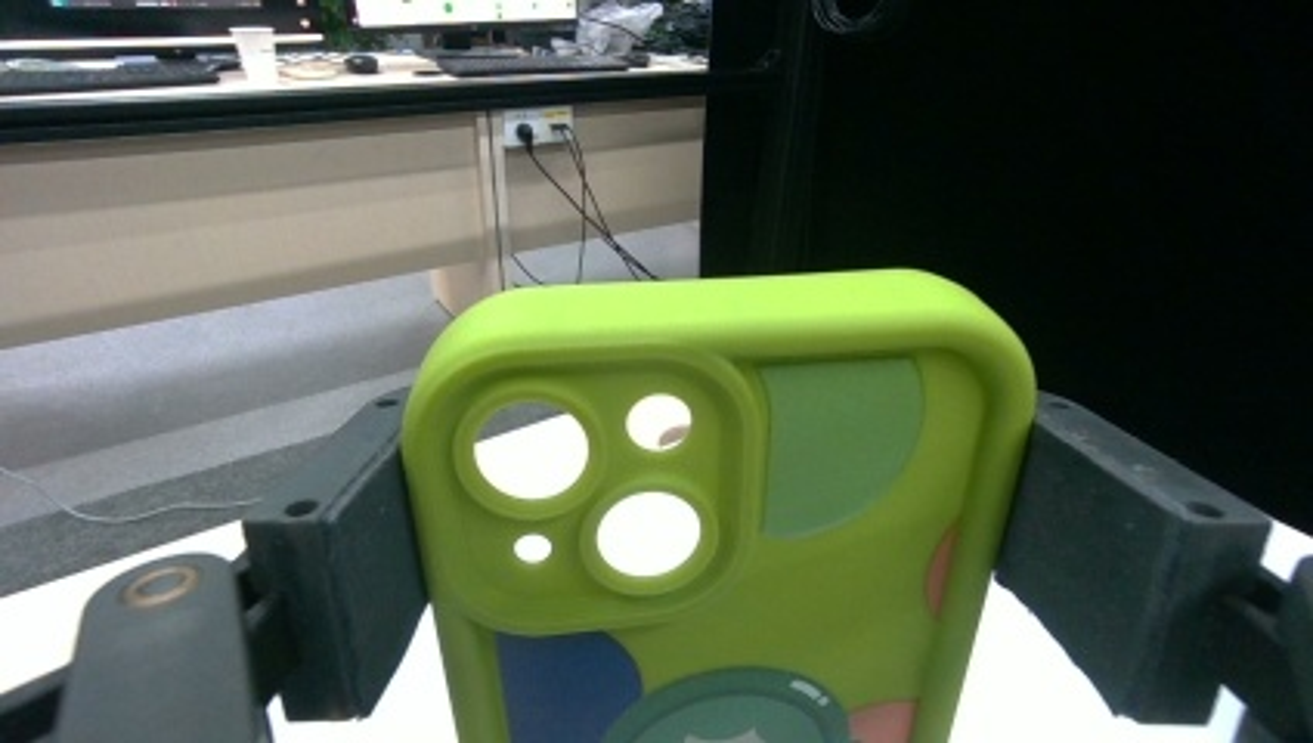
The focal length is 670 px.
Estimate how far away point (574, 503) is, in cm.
7.5
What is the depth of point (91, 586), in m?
0.38
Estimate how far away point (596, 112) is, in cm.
165.7
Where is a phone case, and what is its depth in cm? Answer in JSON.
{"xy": [707, 571], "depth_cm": 7.8}
